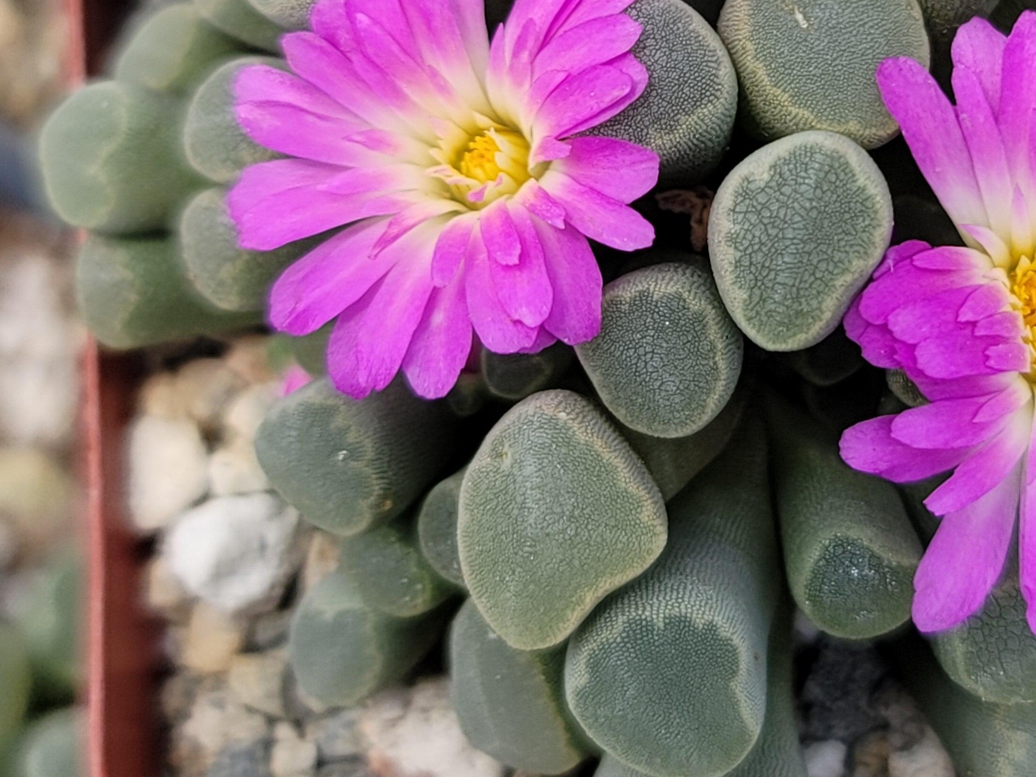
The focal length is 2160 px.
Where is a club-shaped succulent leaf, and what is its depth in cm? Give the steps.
Location: (686, 630)
Endpoints: (642, 769), (760, 423)
Apparent size = √((760 − 642)² + (769 − 423)²) = 366 px
Actual size ≈ 1.6 cm
Depth = focal length × actual size / apparent size = 2160 × 1.6 / 366 = 9.4 cm
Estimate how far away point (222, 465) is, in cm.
12.2
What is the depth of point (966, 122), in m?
0.09
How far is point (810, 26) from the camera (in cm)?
9.5
